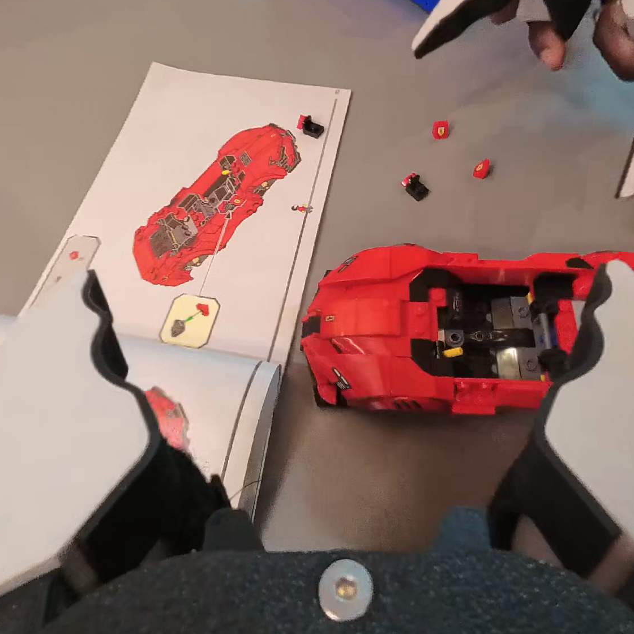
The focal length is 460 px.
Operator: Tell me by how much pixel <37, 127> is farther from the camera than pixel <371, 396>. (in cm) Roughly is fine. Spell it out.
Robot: ten centimetres
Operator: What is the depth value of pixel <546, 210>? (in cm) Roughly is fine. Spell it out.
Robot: twenty-two centimetres
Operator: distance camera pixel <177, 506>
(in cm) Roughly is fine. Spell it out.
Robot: seventeen centimetres
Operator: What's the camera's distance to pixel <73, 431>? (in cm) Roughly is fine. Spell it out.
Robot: eight centimetres
